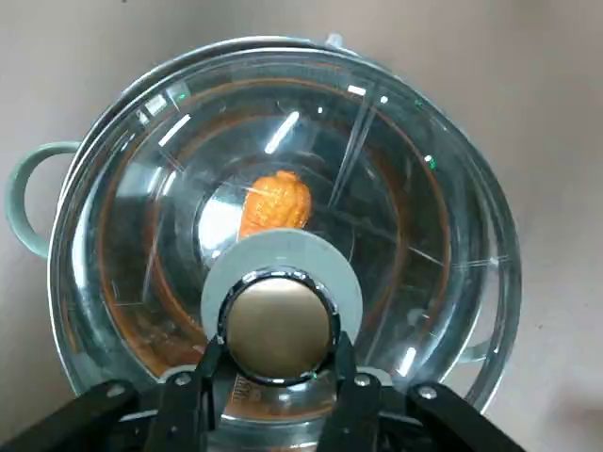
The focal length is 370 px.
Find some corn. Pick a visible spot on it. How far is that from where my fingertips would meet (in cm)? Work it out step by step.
Where the fingertips would meet: pixel (283, 349), depth ~ 15.6 cm
Corn: pixel (273, 202), depth ~ 23.9 cm
Forward = object depth - fingertip depth = 23.9 - 15.6 = 8.3 cm
Right of the fingertips ~ -1.1 cm
Down from the fingertips ~ -6.9 cm
Distance = sqrt(forward**2 + right**2 + down**2) = sqrt(8.3**2 + (-1.1)**2 + (-6.9)**2) = 10.8 cm
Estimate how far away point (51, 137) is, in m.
0.310
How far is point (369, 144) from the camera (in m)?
0.213
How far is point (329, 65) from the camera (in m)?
0.179
